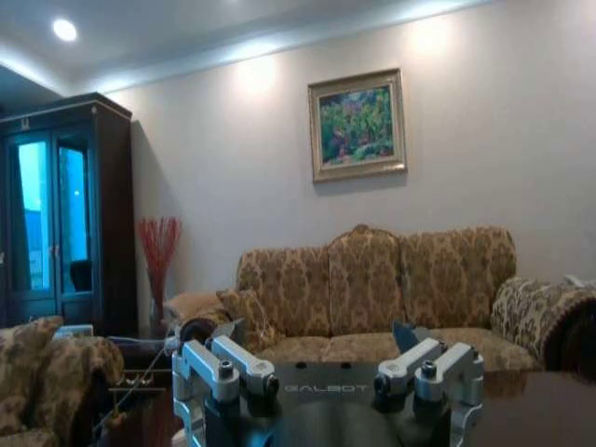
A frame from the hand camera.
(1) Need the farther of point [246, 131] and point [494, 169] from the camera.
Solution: Point [246, 131]
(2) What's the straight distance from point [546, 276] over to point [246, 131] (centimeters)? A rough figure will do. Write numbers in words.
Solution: Two hundred fifty-seven centimetres
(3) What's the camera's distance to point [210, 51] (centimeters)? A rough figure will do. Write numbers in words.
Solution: Two hundred eighty-eight centimetres
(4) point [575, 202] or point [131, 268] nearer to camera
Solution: Point [575, 202]
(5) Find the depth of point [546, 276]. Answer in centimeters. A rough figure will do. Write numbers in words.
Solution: Two hundred twenty-four centimetres
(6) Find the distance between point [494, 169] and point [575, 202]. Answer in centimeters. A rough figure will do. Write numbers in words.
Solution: Fifty-nine centimetres
